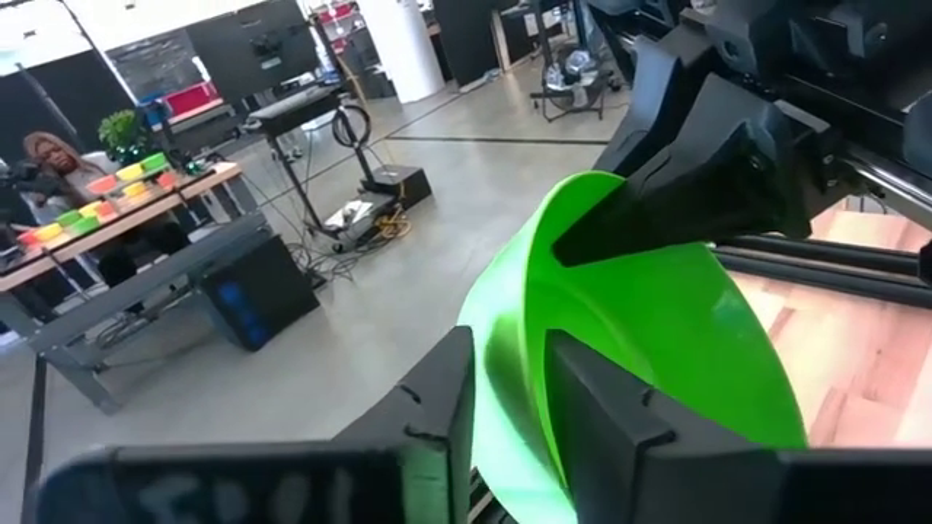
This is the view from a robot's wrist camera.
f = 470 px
Operator: What's the fingertip-to-target distance if the target is the green bowl at (651, 306)?
Robot: roughly 101mm
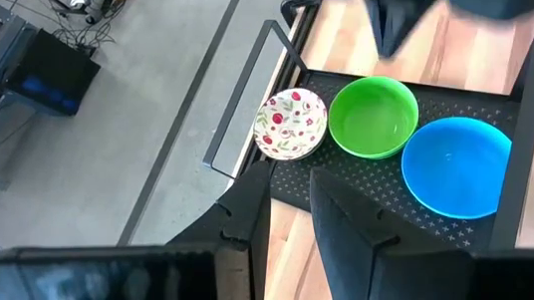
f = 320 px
Operator: What's the fingertip-to-target distance if the target is the floral mini bowl at (290, 122)?
Robot: roughly 434mm
